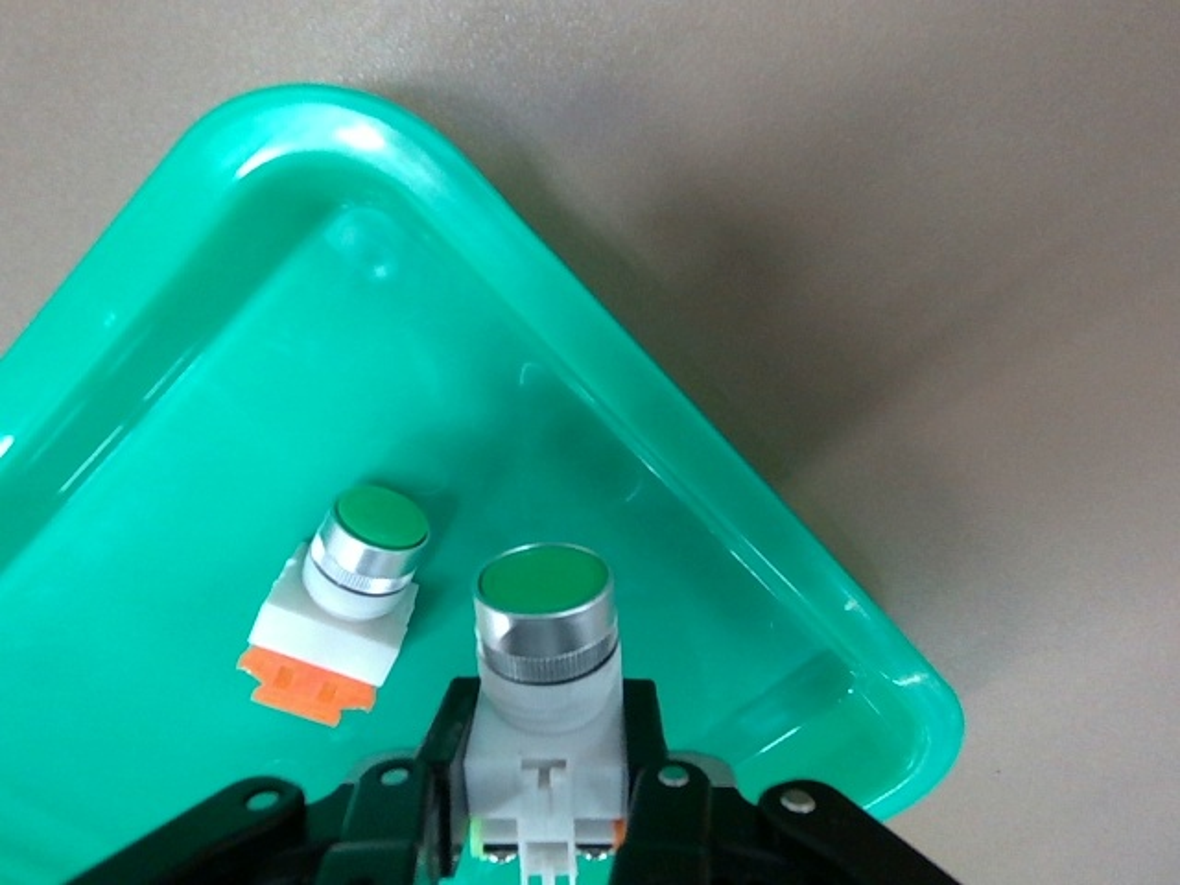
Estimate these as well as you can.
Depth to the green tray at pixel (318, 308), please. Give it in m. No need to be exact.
0.18 metres.
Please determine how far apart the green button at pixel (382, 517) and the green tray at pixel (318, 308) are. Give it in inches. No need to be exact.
2 inches.
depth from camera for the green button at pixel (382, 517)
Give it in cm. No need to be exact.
19 centimetres.
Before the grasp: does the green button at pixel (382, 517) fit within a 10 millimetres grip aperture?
No.
